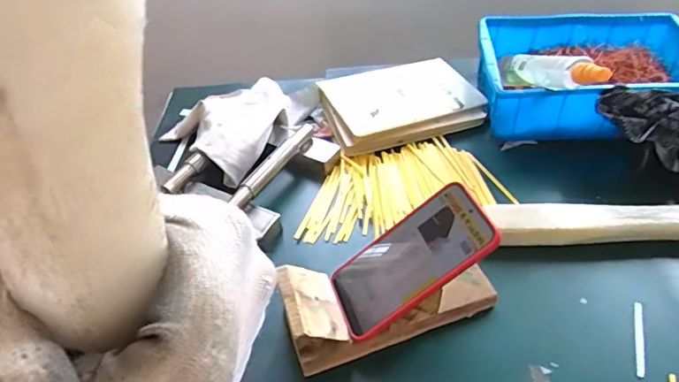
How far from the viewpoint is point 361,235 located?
0.591 metres

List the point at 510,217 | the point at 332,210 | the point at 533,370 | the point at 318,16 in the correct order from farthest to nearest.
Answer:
the point at 318,16 → the point at 332,210 → the point at 510,217 → the point at 533,370

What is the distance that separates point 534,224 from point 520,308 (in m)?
0.092

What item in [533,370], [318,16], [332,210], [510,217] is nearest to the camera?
[533,370]

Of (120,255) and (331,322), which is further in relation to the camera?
(331,322)

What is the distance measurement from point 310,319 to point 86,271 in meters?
0.368

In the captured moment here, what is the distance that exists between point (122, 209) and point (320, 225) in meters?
0.500

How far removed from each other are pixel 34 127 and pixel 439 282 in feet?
1.330

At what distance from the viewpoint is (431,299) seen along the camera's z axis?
1.519 ft

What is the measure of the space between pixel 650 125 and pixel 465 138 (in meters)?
0.220

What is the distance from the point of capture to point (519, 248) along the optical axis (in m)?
0.555

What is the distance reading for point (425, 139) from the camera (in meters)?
0.687

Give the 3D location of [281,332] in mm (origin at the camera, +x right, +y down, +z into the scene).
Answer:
(-57, 139, 495)

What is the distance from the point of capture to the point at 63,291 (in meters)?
0.098

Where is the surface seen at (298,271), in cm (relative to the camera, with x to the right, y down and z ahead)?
(-4.0, 7.7, 48.7)

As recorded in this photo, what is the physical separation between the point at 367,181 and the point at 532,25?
377 millimetres

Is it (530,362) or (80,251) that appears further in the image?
(530,362)

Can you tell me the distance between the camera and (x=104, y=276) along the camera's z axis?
0.333 ft

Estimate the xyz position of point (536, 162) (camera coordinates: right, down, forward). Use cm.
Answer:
(25.5, -3.7, 65.6)

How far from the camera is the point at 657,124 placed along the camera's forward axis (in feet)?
1.907

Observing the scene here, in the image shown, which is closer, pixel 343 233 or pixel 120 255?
pixel 120 255

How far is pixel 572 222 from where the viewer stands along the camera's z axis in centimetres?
54.3

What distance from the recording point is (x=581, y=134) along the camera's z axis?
0.669m
